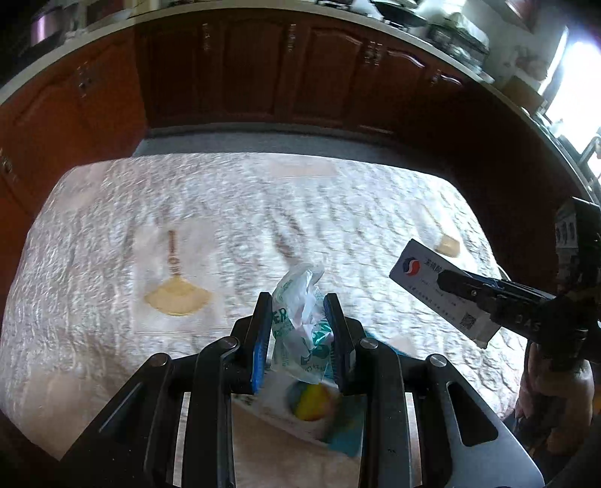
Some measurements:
<question>Of point (437,338) and the crumpled white-and-green plastic bag at (302,323), which one is farther from the camera?</question>
<answer>point (437,338)</answer>
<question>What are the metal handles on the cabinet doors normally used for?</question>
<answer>They are normally used for pulling the cabinet doors open and shut.</answer>
<question>Say which is more distant from the camera: point (231,147) or point (141,158).</question>
<answer>point (231,147)</answer>
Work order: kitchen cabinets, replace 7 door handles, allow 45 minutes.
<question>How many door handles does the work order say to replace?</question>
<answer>7 door handles</answer>
<question>I'm wondering how far point (437,338) is from the crumpled white-and-green plastic bag at (302,323). No need to be exact.</question>
<answer>0.22 metres</answer>
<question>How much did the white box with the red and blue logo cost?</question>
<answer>The photo doesn't show a price, so I can't tell what it cost.</answer>
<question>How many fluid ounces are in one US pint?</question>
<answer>16 fluid ounces</answer>
<question>What's the 3D distance point (231,244) to point (378,161)? No need to be exact.</question>
<answer>1.32 metres</answer>
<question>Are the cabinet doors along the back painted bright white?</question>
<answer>No, the cabinet doors are a dark reddish brown.</answer>
